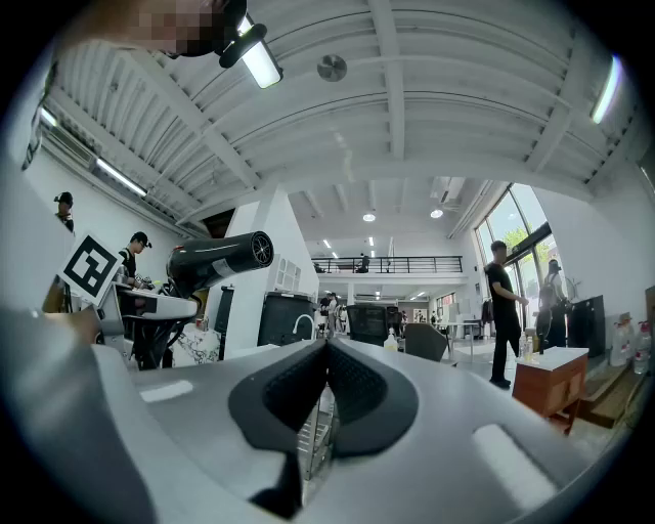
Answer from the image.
- Give me the depth of the spot at pixel (462, 230).
- That's 5.50 m.
- What's the z-distance of the spot at pixel (431, 331) from the camera?
- It's 1.09 m away.
- Tell me the distance between the camera and the spot at pixel (463, 280).
- 5.35 m or so.
- depth of the spot at pixel (263, 160)
- Depth: 1.70 m.
- Need depth of the spot at pixel (338, 266) from the camera.
- 7.10 m or so.
